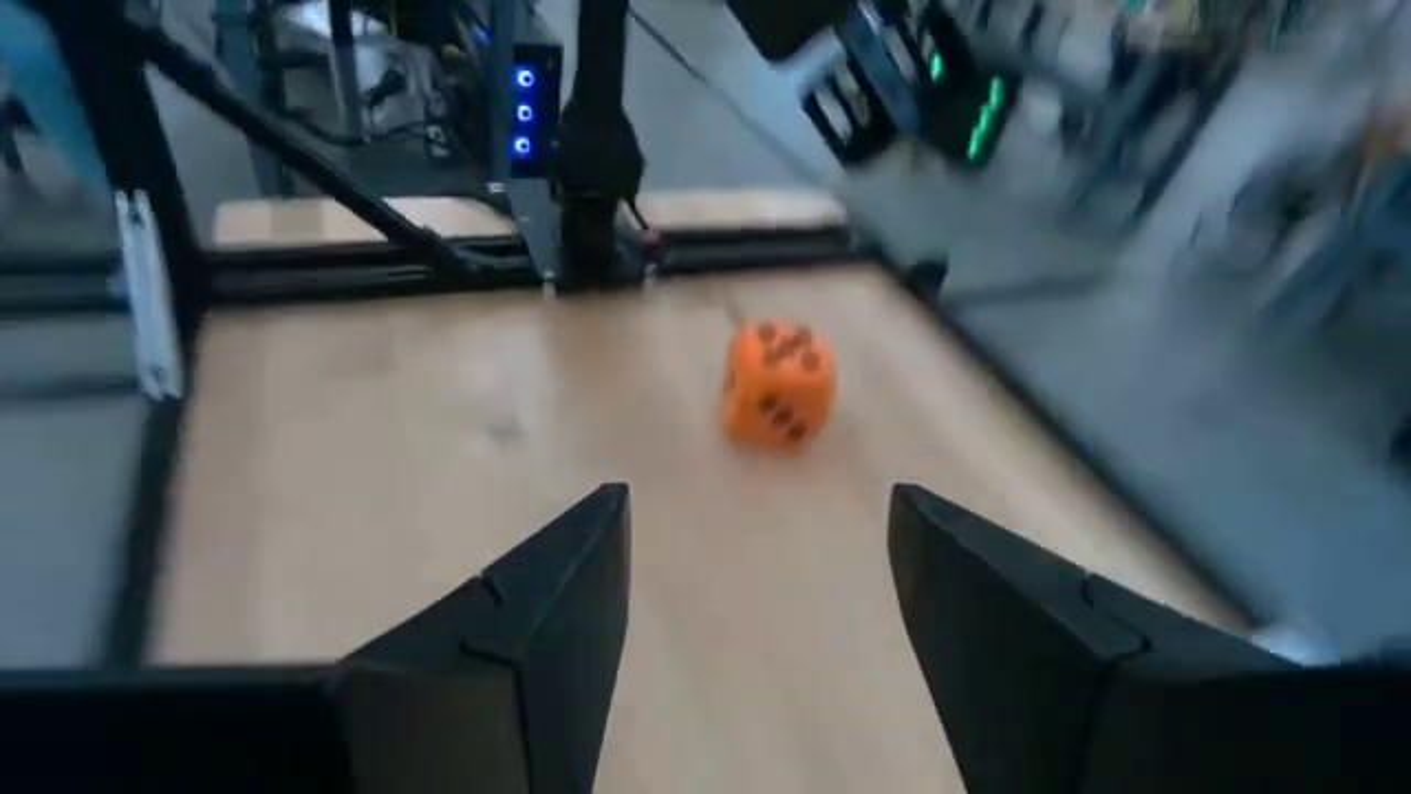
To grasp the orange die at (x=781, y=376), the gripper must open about 3.4 inches.
